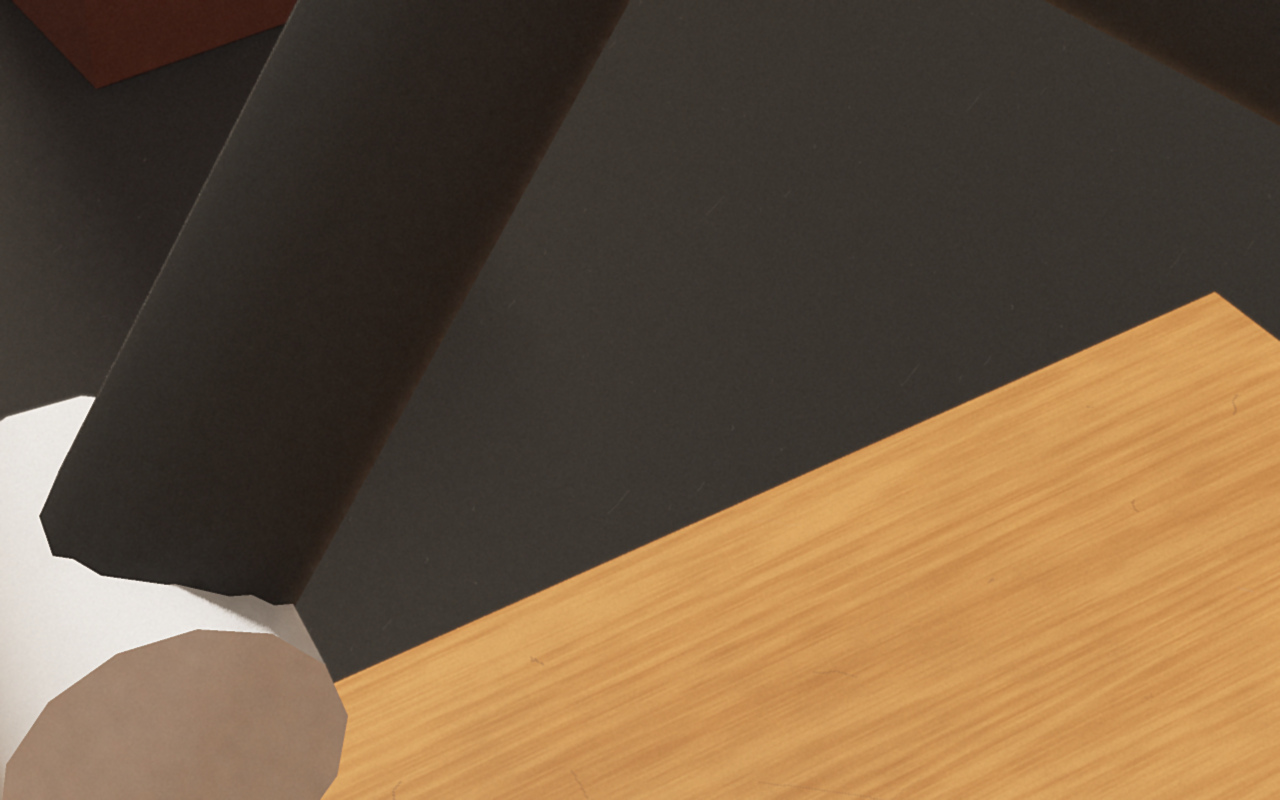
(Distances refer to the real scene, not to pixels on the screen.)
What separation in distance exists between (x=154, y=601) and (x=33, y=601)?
23 millimetres

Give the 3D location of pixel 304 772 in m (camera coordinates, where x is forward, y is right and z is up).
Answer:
(0.598, -0.060, -0.066)

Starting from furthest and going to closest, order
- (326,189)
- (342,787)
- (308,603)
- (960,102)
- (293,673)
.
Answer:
(960,102) > (308,603) > (342,787) > (293,673) > (326,189)

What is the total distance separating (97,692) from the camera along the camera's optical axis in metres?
0.566

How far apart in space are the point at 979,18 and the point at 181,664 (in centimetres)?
207.7

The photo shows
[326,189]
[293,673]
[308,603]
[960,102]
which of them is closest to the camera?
[326,189]

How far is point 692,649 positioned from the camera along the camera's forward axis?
30.47 inches

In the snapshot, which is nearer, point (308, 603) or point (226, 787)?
point (226, 787)

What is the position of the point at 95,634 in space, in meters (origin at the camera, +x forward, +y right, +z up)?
(0.568, -0.092, -0.040)

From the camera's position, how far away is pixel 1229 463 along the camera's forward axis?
0.823 metres

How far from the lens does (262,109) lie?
0.554 meters

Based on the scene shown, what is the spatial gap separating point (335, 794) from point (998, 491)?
184 millimetres

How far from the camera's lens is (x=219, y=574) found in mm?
577

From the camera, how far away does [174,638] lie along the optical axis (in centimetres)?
56.6

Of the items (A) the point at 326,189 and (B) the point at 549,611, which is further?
(B) the point at 549,611

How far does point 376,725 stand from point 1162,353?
23.4 centimetres

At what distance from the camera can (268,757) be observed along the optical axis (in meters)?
0.592

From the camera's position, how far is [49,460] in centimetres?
60.2

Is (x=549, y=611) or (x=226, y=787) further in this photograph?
(x=549, y=611)

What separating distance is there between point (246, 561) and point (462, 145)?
0.282 feet

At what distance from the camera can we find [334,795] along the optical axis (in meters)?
0.739

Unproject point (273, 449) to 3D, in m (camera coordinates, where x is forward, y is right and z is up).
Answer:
(0.566, -0.062, -0.008)

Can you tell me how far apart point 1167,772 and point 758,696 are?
0.093 metres
